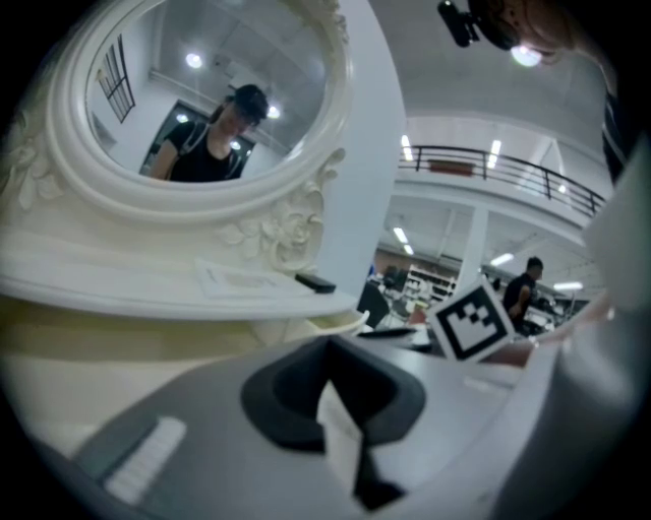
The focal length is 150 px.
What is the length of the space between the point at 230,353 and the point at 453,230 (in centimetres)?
395.0

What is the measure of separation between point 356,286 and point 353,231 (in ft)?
1.008

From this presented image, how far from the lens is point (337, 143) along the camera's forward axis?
0.970 feet

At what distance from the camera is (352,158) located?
40.0 centimetres

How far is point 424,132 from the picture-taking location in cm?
250.3

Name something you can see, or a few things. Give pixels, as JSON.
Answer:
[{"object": "drawer", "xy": [341, 322]}]

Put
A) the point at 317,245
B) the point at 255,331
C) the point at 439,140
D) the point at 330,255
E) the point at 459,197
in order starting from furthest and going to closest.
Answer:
the point at 439,140 > the point at 459,197 > the point at 330,255 > the point at 317,245 > the point at 255,331

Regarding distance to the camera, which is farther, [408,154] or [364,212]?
[408,154]

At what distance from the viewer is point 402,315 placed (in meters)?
2.691

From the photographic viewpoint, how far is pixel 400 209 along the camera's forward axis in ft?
9.878

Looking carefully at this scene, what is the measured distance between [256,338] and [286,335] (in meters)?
0.060

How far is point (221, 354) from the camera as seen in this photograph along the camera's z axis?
0.510ft

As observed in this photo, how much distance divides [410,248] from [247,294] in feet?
15.531

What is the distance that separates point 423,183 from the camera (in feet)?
7.223

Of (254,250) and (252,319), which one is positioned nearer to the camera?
(252,319)

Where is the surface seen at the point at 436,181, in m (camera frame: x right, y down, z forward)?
(1.793, -1.289, 2.029)

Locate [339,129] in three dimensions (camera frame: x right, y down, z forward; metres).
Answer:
(0.028, -0.301, 0.289)

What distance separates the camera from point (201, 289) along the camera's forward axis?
0.417 ft
